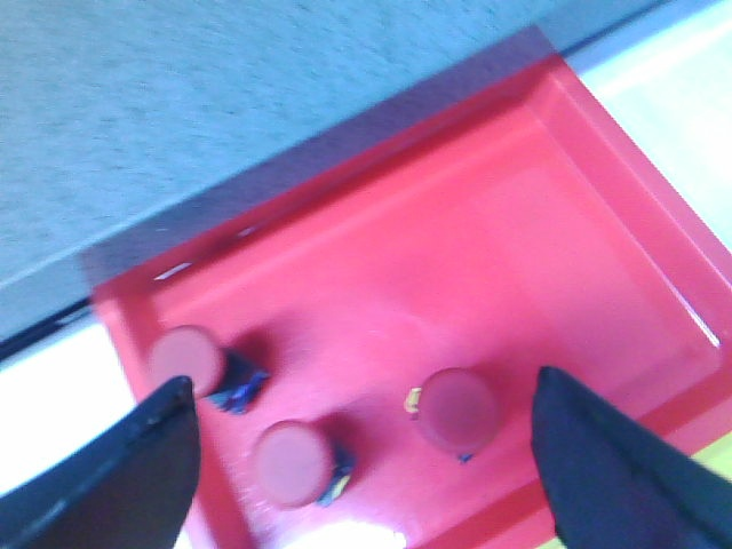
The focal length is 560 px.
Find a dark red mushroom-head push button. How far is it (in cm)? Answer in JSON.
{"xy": [453, 405], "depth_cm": 25.1}
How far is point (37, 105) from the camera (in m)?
0.305
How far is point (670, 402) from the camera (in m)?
0.315
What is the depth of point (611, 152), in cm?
33.1
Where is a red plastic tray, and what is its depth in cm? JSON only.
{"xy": [507, 240], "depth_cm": 35.5}
